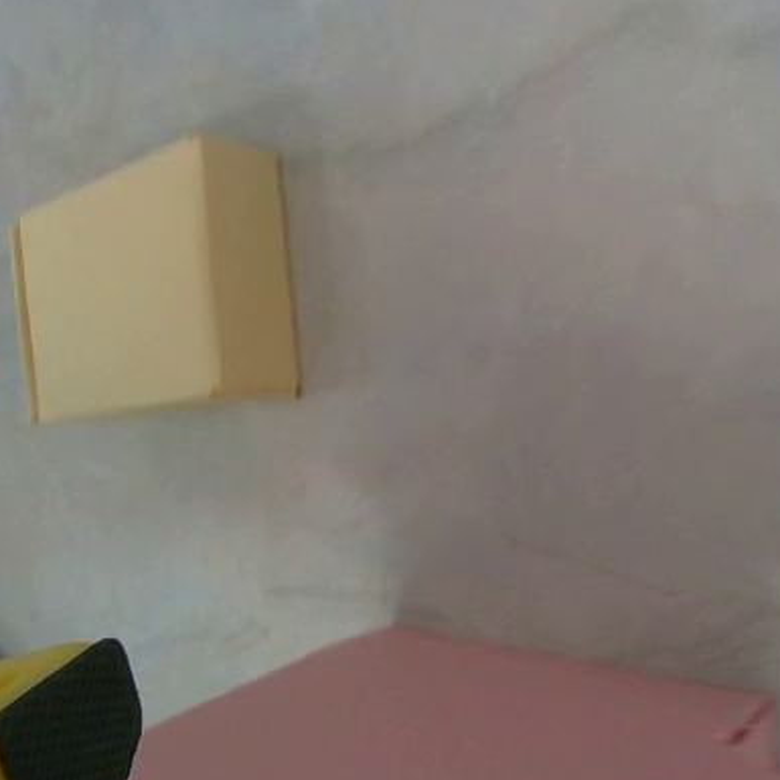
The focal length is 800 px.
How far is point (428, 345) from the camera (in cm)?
30.0
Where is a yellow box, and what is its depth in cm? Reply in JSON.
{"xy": [154, 278], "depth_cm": 32.6}
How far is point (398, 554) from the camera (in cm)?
31.2
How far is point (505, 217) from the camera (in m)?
0.278
